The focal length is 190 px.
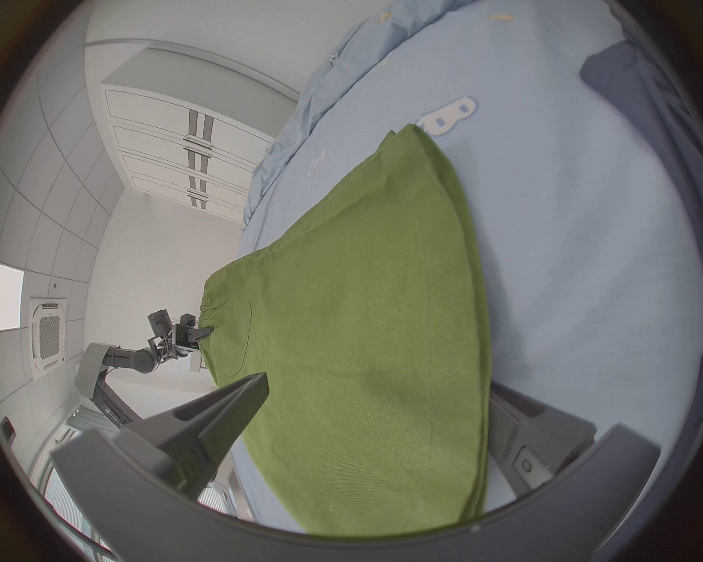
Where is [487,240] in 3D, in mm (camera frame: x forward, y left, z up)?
(68, -57, 17)

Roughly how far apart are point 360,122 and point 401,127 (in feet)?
0.333

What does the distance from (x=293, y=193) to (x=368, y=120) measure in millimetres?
203

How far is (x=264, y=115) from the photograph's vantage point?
954 mm

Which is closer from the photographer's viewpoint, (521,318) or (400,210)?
(521,318)

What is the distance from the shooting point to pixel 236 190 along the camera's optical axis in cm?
155.8

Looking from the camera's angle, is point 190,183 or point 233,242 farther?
point 233,242

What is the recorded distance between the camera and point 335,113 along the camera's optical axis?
0.303 meters

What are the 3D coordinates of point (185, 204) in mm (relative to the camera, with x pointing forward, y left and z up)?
(1807, 2054, 971)

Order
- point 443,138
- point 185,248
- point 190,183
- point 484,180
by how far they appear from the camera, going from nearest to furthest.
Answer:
point 484,180, point 443,138, point 190,183, point 185,248

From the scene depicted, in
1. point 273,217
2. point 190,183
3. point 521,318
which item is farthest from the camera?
point 190,183

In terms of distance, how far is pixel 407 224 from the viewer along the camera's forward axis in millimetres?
101

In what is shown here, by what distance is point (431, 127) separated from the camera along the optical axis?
10.5 cm

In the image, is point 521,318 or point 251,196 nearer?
point 521,318

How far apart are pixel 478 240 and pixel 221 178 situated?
2004 millimetres

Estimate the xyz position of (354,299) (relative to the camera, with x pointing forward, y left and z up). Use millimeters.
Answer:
(122, -3, -11)

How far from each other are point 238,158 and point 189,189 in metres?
0.927

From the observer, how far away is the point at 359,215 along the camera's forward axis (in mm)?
129

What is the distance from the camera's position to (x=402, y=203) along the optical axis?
103mm

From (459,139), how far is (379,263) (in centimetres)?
9.0

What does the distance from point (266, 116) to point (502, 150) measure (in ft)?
5.010

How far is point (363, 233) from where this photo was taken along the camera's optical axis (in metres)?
0.123

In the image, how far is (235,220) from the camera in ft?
7.182
